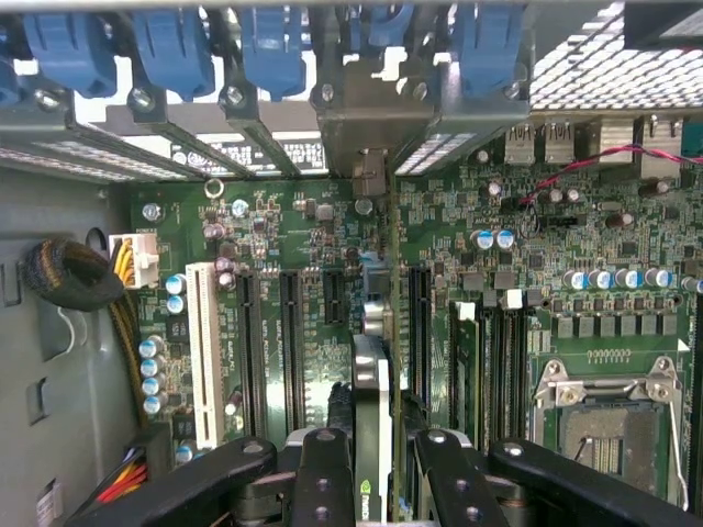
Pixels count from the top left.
Tell me how far it is between the motherboard at (297, 220) and the gpu at (374, 418). Give it in inches. Return JSON.

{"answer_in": 4.1}

Tell me how far it is between the spot at pixel (476, 164) and the spot at pixel (605, 108). Give it in inches. Return JSON.

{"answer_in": 2.2}

Tell me how far it is between the spot at pixel (237, 201) and the spot at pixel (422, 275). Give it in inches. Return JSON.

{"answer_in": 3.7}

Tell me how far it is between the spot at pixel (562, 101) and the spot at pixel (289, 415). Give it in inches. Return JSON.

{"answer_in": 7.1}

From the viewpoint of this shot, is the spot at pixel (237, 201) under 3in away? Return JSON.

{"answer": false}

Camera-to-gpu at (374, 418) range in inches? Return JSON.

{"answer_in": 5.3}

